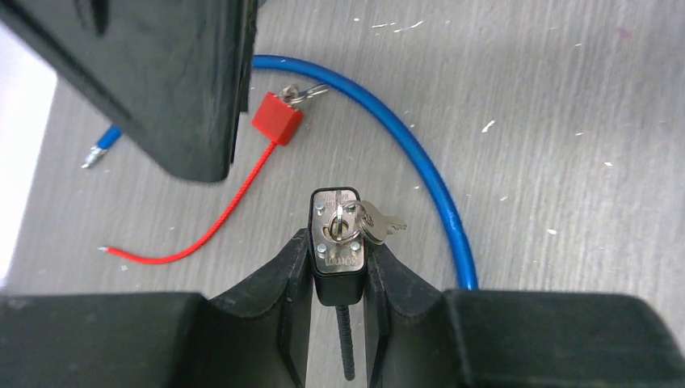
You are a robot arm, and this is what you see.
how far between point (378, 125) and point (654, 111)
Give it in centimetres.
16.3 cm.
Point (25, 276) and point (94, 81): which of them is farther from the lens?
Point (25, 276).
How far off is point (431, 111) from point (25, 276)? Give it in centimetres.
51.1 cm.
